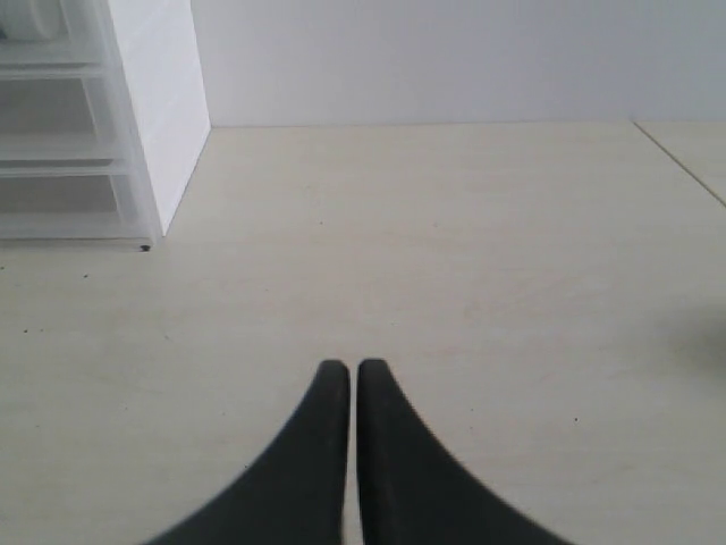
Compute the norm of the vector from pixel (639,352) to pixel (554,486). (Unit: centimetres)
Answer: 12.6 centimetres.
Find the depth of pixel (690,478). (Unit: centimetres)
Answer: 29.4 centimetres.
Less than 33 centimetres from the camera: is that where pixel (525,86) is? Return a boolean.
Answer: False
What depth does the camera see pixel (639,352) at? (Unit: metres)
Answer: 0.369 metres.
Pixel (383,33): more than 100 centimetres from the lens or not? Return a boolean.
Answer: False
